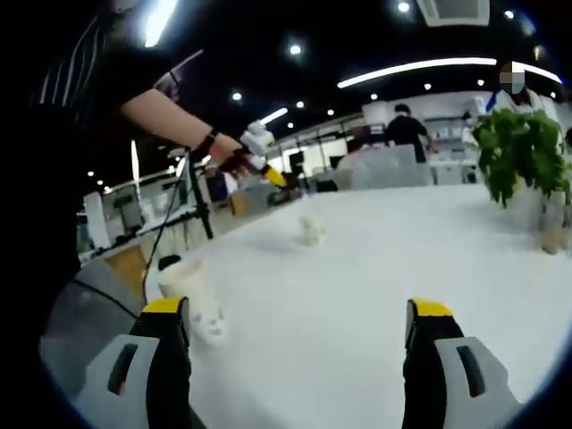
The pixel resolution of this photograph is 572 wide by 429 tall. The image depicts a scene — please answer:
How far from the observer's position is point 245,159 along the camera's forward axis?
0.414 metres

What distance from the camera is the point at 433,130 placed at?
3400 millimetres

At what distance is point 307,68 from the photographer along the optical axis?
8.908 ft

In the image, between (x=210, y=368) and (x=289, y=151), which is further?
(x=289, y=151)

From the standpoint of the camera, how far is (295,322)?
0.231m

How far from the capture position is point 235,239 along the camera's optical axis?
0.692 meters

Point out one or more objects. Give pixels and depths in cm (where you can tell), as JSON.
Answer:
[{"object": "plant", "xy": [523, 152]}, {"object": "smaller-looking cup", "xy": [310, 230], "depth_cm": 46.7}, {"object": "table", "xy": [500, 268]}]

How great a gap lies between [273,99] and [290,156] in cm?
163.6

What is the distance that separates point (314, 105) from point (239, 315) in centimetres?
536.2

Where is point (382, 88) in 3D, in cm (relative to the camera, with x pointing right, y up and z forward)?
(226.5, 339.6, 372.4)

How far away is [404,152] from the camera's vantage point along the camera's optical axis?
0.953 meters

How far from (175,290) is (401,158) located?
1195mm

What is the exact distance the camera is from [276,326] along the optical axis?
0.228m

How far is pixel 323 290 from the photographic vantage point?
0.945ft

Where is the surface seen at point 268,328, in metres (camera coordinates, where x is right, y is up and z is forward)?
(-0.037, -0.151, 0.226)

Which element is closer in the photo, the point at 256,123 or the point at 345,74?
the point at 256,123

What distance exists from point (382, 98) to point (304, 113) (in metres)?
2.393

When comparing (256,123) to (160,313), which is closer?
(160,313)
